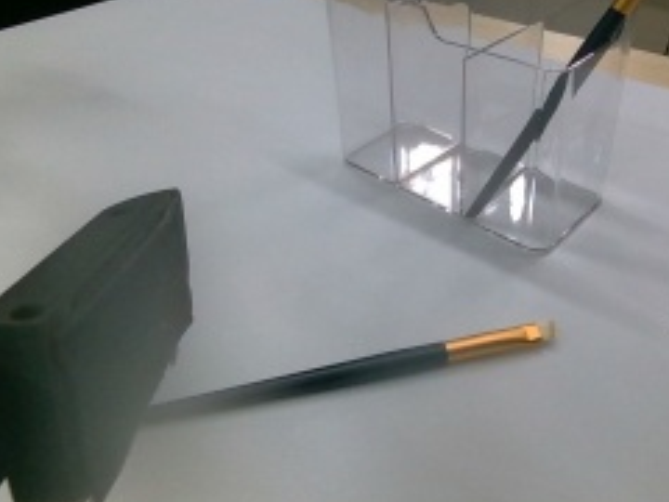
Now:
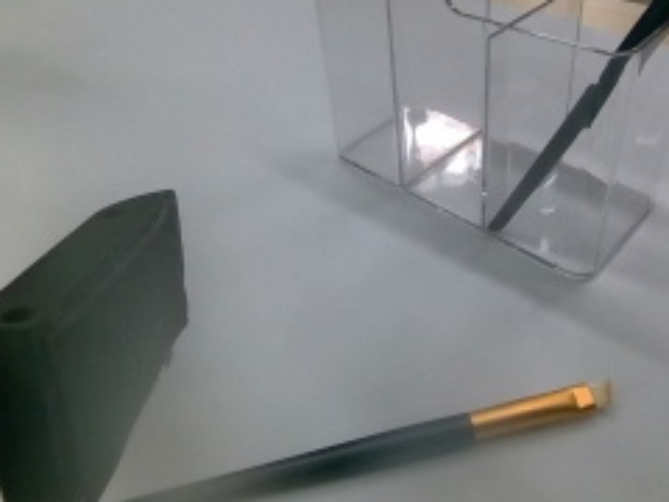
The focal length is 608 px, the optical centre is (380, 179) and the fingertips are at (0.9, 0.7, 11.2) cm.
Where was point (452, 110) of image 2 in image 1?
[439, 123]
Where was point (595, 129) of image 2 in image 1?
[545, 137]
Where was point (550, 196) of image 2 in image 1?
[513, 191]
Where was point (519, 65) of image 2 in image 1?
[492, 87]
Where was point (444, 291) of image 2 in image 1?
[428, 262]
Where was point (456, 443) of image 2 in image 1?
[431, 364]
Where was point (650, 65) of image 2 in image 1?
[586, 86]
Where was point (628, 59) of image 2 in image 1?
[568, 77]
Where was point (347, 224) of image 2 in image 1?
[348, 213]
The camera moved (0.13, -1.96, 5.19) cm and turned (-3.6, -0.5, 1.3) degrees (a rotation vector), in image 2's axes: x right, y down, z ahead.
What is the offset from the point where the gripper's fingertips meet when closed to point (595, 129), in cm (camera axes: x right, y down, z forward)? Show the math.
Match in image 1: (545, 137)
Lens distortion: small
Without the rotation = (545, 137) rotated by (3.6, 0.5, -1.3) degrees = (550, 94)
Parallax in x = 550 - 595 = -45 px
Pixels from centre = 550 - 380 = 170 px
Depth = (focal length * move right - pixels from centre * move ahead) / parallax = (608 * 0.13 - 170 * 5.19) / (-45) = (79.04 - 882.3) / (-45) = -803.26 / (-45) = 17.9 cm
Right of the camera = (x - centre x) * depth / focal length = (595 - 380) * 17.9 / 608 = 6.3 cm
Down from the camera = (y - centre y) * depth / focal length = (129 - 179) * 17.9 / 608 = -1.5 cm
From the fingertips = (right, down, depth) - fingertips = (6.3, -1.5, 17.9) - (0.9, 0.7, 11.2) = (5.4, -2.2, 6.7) cm
Would closing now pinch that exact spot? no
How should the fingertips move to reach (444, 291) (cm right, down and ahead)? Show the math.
Match in image 1: (428, 262)
Lens distortion: small
Without the rotation = (428, 262) rotated by (3.6, 0.5, -1.3) degrees = (434, 222)
Parallax in y = 222 - 291 = -69 px
Pixels from centre = 222 - 179 = 43 px
Depth = (focal length * move down - pixels from centre * move ahead) / parallax = (608 * (-1.96) - 43 * 5.19) / (-69) = (-1191.68 - 223.17) / (-69) = -1414.85 / (-69) = 20.5 cm
Right of the camera = (x - centre x) * depth / focal length = (444 - 380) * 20.5 / 608 = 2.2 cm
Down from the camera = (y - centre y) * depth / focal length = (291 - 179) * 20.5 / 608 = 3.8 cm
From the fingertips = (right, down, depth) - fingertips = (2.2, 3.8, 20.5) - (0.9, 0.7, 11.2) = (1.3, 3.1, 9.3) cm
Would closing now pinch that exact spot? no
